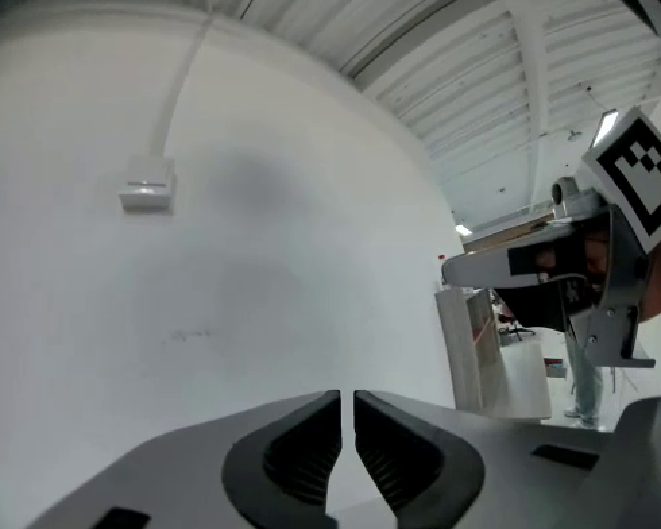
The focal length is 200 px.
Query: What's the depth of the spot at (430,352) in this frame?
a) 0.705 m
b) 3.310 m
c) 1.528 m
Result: a
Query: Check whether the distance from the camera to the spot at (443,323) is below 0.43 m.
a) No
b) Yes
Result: a
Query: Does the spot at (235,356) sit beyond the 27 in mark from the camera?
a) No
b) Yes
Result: a
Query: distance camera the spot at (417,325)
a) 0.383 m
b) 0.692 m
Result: b
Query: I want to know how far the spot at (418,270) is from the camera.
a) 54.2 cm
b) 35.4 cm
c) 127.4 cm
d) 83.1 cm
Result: d
